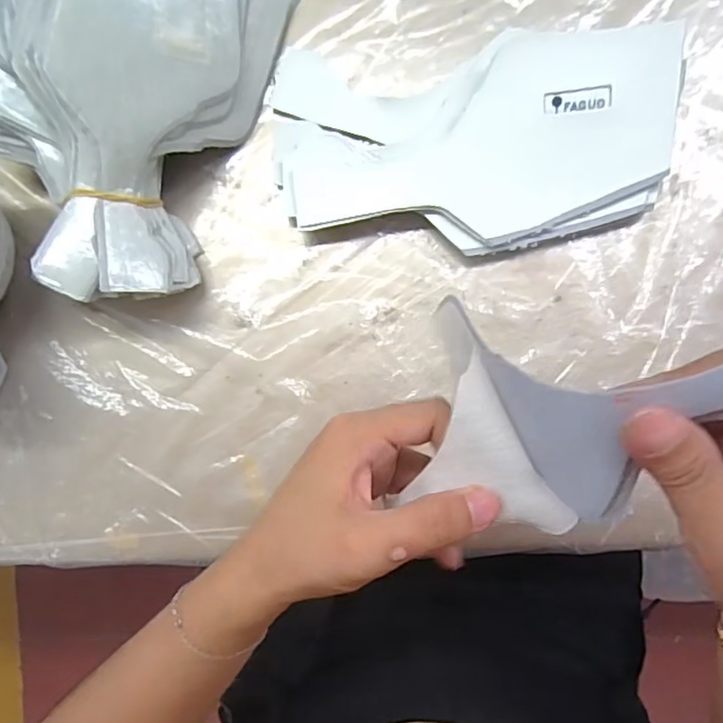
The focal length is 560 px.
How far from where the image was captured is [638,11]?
0.353 m

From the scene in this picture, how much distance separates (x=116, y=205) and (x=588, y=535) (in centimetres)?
34.1

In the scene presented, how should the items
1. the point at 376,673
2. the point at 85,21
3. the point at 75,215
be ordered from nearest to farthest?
the point at 85,21 → the point at 75,215 → the point at 376,673

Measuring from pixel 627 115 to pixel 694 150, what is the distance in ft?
0.171

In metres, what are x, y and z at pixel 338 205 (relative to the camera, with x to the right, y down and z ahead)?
(-0.016, -0.093, 0.351)

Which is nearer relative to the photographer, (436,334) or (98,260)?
(98,260)

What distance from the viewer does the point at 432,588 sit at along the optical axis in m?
0.382

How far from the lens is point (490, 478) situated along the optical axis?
0.730 ft

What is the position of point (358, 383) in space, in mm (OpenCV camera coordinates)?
(-3, 15, 358)

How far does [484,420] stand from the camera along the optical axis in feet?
0.714

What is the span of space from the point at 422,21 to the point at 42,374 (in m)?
0.329

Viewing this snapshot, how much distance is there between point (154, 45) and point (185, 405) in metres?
0.203

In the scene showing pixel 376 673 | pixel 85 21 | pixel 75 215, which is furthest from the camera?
pixel 376 673

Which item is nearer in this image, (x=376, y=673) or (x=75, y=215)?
(x=75, y=215)

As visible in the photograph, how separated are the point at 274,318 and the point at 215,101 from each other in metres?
0.129

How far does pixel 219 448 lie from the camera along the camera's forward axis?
361 mm

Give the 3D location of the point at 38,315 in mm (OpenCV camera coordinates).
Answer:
(-219, -29, 372)

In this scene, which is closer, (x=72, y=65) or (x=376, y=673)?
(x=72, y=65)

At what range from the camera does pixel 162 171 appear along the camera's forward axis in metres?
0.358

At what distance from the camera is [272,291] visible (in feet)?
1.189

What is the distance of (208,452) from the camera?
361mm

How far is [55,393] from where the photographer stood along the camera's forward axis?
36.4 cm

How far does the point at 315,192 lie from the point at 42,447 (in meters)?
0.247
